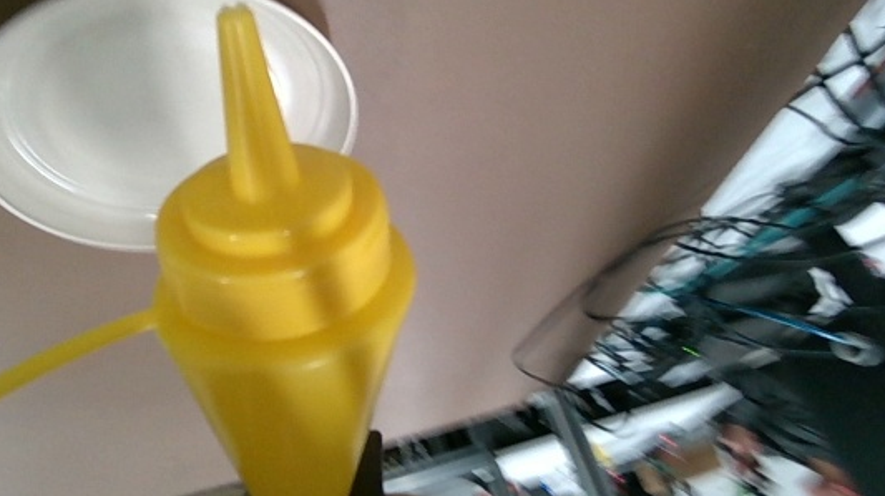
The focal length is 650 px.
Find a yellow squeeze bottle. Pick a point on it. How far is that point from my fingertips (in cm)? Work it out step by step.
Where the fingertips would meet: at (327, 468), depth ≈ 16.4 cm
Yellow squeeze bottle: at (286, 289), depth ≈ 9.6 cm
Forward = object depth - fingertip depth = 9.6 - 16.4 = -6.8 cm
Right of the fingertips ≈ -0.2 cm
Down from the fingertips ≈ -5.2 cm
Total distance = sqrt(forward^2 + right^2 + down^2) = sqrt((-6.8)^2 + (-0.2)^2 + (-5.2)^2) = 8.6 cm
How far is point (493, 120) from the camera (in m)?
0.470
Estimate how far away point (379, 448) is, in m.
0.146
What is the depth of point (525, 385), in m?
1.145
